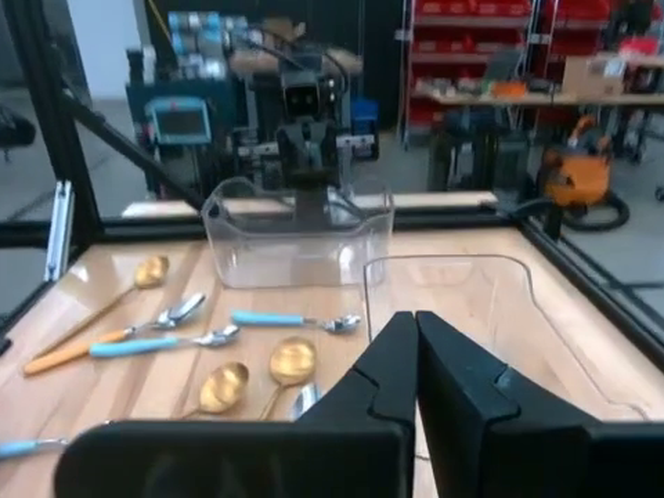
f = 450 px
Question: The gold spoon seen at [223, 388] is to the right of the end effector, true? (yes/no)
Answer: No.

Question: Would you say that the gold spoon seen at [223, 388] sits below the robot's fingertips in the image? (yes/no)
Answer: Yes.

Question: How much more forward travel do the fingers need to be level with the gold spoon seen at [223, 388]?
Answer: Approx. 24.3 centimeters.

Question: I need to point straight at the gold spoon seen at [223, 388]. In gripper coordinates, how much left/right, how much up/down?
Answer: Left: 14.8 centimeters / down: 21.0 centimeters.

